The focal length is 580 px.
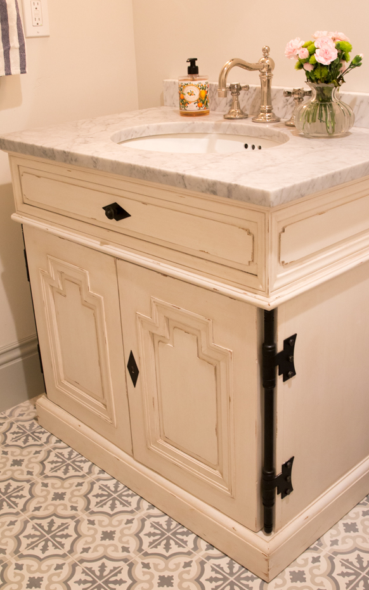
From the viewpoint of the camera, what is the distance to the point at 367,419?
131cm

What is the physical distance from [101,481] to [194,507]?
321 mm

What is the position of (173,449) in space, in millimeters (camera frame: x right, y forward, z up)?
(-24, 1273, -340)

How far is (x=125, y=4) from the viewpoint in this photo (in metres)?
1.74

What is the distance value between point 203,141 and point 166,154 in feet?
1.32

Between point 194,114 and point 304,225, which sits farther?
point 194,114

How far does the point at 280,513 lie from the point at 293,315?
0.42 meters

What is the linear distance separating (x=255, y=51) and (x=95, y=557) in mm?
1269

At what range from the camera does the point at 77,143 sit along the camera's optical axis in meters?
1.24

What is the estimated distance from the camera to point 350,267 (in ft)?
3.45

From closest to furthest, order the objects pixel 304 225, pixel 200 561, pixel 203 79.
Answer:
pixel 304 225 → pixel 200 561 → pixel 203 79

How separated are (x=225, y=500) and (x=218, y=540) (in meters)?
0.11

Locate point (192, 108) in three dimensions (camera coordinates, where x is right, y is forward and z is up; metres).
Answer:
(0.02, 1.50, 0.48)

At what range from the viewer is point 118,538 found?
4.26 ft

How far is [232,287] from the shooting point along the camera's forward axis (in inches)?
38.4

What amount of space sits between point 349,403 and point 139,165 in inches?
26.1

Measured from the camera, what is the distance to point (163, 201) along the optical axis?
105cm

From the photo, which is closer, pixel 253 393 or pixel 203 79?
pixel 253 393

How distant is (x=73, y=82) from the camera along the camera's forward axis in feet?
5.59

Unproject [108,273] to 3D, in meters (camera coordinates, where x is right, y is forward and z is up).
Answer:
(-0.17, 1.26, 0.05)

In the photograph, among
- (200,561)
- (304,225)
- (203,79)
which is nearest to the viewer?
(304,225)

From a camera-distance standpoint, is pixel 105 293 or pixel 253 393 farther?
pixel 105 293

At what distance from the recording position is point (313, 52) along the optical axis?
1126 mm
